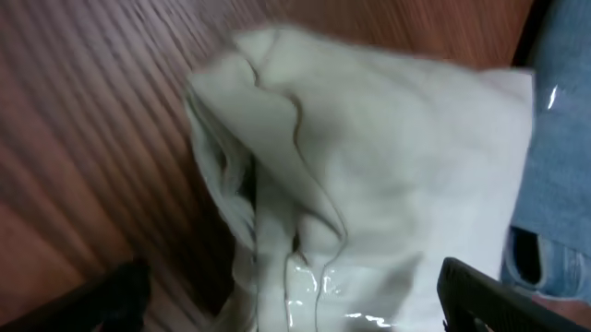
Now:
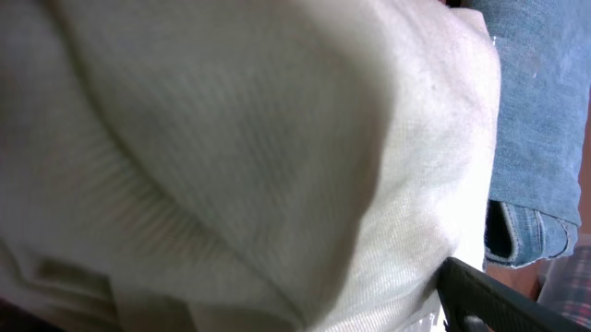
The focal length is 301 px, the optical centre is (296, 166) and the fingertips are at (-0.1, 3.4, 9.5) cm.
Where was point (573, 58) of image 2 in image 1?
out of view
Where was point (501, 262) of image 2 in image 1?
[527, 287]
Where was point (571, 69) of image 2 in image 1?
out of view
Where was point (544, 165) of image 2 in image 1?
out of view
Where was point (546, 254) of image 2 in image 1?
[584, 296]
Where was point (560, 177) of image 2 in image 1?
out of view
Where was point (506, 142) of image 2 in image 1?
[551, 183]
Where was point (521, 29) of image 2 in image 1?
[583, 85]
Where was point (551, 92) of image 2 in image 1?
out of view
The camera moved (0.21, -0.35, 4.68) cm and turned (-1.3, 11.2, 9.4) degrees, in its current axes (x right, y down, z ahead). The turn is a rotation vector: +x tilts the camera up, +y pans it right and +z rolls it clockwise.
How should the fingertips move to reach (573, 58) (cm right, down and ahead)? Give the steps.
Same point in image 1: out of view, so can't triangulate
Estimated depth ≈ 21.4 cm
Right of the camera ≈ 20.0 cm
Down from the camera ≈ -7.8 cm
Offset = (right, down, depth) - fingertips = (20.0, -7.8, 21.4) - (-0.1, 3.4, 9.5) = (20.1, -11.2, 11.9) cm
If I closed now, would that point be between the fingertips? no
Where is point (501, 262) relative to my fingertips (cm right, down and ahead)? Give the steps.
Same point in image 1: (527, 287)
Lens distortion: small
Without the rotation = (527, 287) rotated by (1.3, -11.2, -9.4) degrees = (457, 235)
Disparity in x = 457 - 501 = -44 px
Pixels from centre = 457 - 296 = 161 px
Depth = (focal length · move right - pixels from centre · move ahead) / disparity = (301 · 0.21 - 161 · 4.68) / (-44) = (63.21 - 753.48) / (-44) = -690.27 / (-44) = 15.7 cm
Right of the camera ≈ 10.9 cm
Down from the camera ≈ 5.1 cm
Offset = (right, down, depth) - fingertips = (10.9, 5.1, 15.7) - (-0.1, 3.4, 9.5) = (11.0, 1.7, 6.2) cm
If I closed now, would that point be between the fingertips? no
